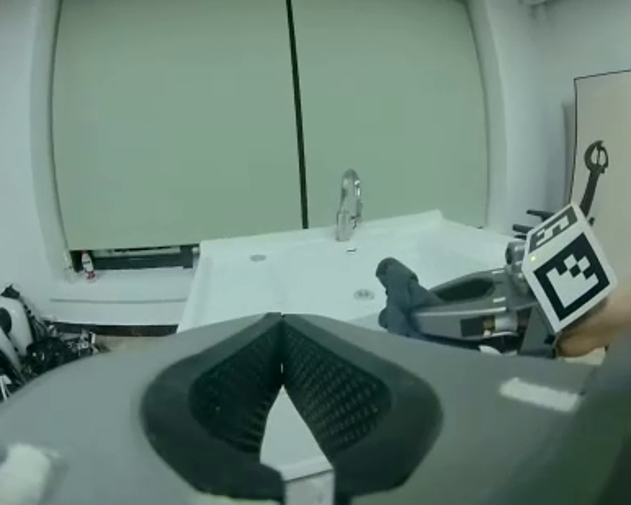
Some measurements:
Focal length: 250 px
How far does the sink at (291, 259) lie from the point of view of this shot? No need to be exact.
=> 77 centimetres
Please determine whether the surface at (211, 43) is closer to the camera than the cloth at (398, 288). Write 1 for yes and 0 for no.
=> 0
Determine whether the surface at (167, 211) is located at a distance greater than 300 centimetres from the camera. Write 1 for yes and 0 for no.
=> 0
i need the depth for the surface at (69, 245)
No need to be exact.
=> 120 centimetres
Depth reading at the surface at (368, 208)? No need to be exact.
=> 166 centimetres
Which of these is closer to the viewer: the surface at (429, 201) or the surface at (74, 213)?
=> the surface at (74, 213)
